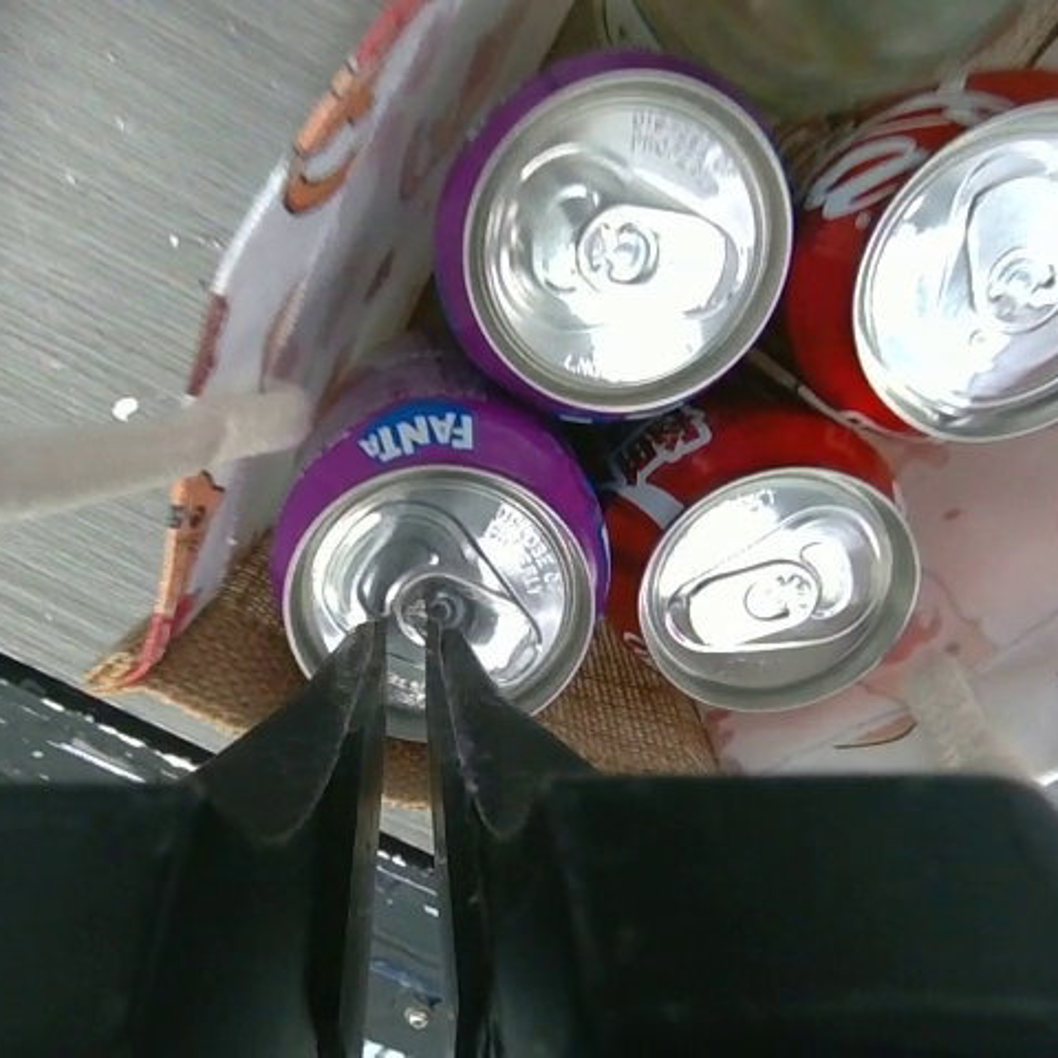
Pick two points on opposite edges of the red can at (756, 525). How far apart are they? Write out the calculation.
Real span ≈ 6.4 cm
Edges: (746, 395), (771, 709)
Apparent span = √((771 − 746)² + (709 − 395)²) = 315 px
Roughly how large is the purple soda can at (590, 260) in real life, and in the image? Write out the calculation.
Real span ≈ 6.0 cm
Edges: (482, 369), (747, 104)
Apparent span = √((747 − 482)² + (369 − 104)²) = 375 px
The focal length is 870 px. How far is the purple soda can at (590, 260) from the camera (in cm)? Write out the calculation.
Distance = focal length × real span / apparent span = 870 × 6.0 / 375 = 13.9 cm
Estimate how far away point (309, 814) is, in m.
0.069
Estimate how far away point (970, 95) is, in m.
0.138
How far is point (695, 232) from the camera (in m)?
0.142
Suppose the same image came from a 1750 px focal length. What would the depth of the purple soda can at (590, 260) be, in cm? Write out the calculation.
Distance = focal length × real span / apparent span = 1750 × 6.0 / 375 = 28.0 cm
